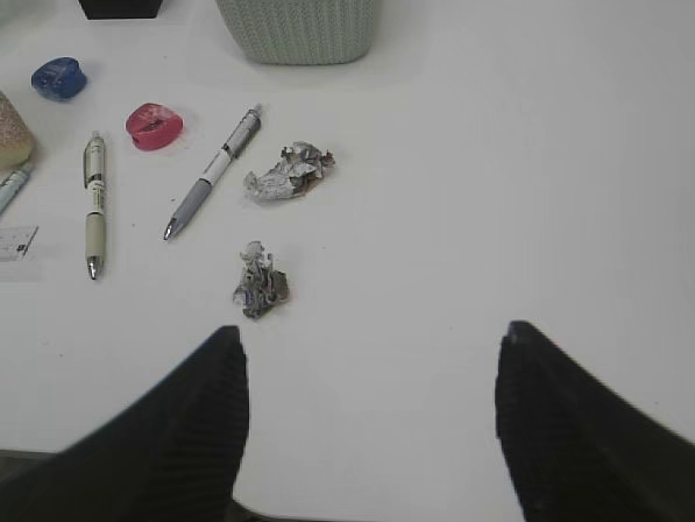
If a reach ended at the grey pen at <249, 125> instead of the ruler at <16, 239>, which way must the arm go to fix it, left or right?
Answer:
Left
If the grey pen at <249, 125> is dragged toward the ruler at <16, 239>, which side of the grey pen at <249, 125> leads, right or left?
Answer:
Left
